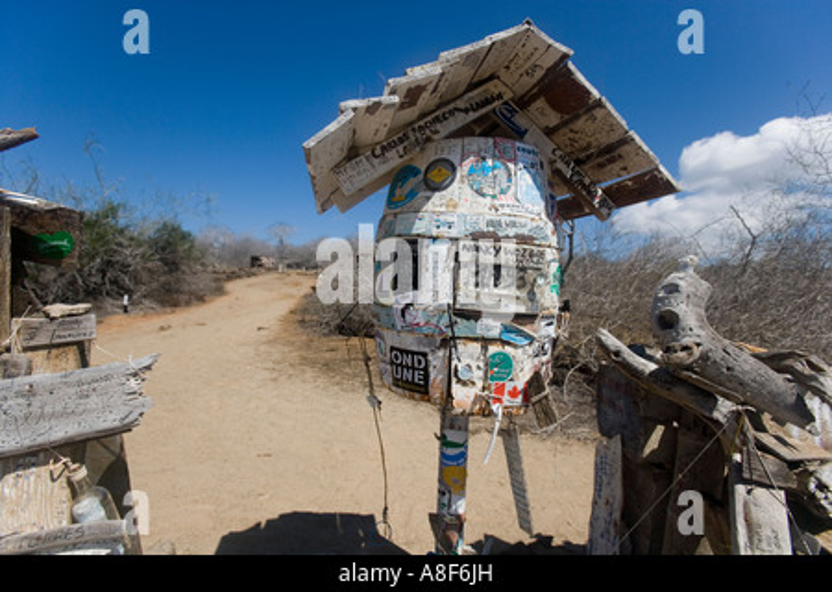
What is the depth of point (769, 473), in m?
1.646
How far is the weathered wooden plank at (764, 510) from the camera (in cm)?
160.2
